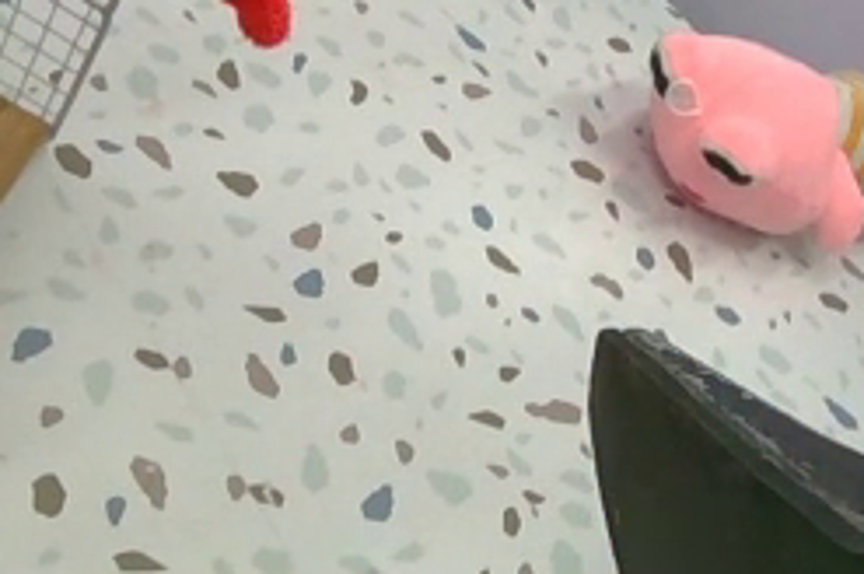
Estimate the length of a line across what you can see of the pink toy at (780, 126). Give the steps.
Physical size ≈ 8.9 cm
Edges: (751, 225), (799, 64)
Apparent size = √((799 - 751)² + (225 - 64)²) = 168 px
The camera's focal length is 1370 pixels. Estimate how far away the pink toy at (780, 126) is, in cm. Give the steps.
Depth = focal length × physical size / apparent size = 1370 × 8.9 / 168 = 72.6 cm
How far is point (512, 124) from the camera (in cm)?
73.4
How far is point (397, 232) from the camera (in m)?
0.63
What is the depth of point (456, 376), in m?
0.59
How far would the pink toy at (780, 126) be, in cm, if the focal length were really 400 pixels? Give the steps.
Depth = focal length × physical size / apparent size = 400 × 8.9 / 168 = 21.2 cm
